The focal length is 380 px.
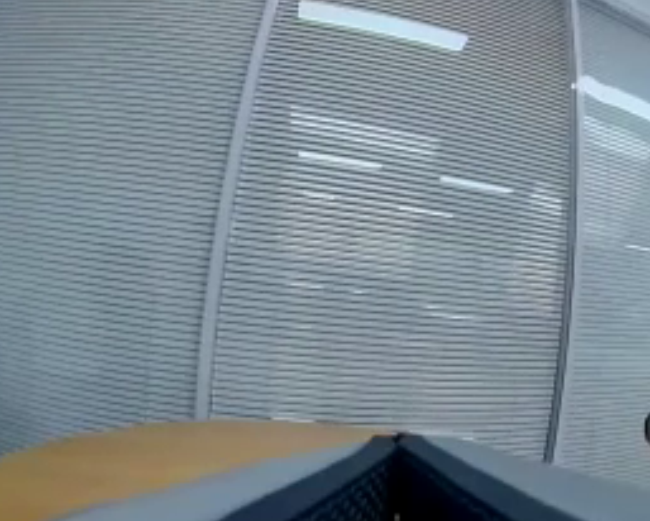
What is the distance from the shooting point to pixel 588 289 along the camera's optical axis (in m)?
1.09

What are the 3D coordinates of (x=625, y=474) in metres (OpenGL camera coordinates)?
(1.104, -0.849, -1.060)

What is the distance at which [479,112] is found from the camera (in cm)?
110.3

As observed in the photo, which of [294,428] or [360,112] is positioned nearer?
[294,428]

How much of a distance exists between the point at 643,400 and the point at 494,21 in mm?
1539

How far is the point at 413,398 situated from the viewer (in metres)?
1.05

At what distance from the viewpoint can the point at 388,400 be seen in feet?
3.44

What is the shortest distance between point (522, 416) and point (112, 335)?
4.079ft

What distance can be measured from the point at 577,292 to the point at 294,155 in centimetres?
100.6

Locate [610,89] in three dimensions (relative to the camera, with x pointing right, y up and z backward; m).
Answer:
(1.080, 0.679, -1.134)

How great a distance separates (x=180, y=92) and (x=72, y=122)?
35.0 cm

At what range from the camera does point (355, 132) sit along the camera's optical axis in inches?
42.67

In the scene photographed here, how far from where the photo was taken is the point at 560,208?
1.10 metres

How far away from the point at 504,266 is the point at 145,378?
3.581 feet

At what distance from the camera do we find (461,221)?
3.552 ft

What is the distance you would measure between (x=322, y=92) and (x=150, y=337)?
845 mm

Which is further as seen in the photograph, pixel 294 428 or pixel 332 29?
pixel 332 29

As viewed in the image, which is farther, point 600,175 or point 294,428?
point 600,175

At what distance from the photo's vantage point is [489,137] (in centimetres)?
110.0

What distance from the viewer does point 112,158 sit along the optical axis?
1059mm

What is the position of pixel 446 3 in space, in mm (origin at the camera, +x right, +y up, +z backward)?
(384, 898, -1121)
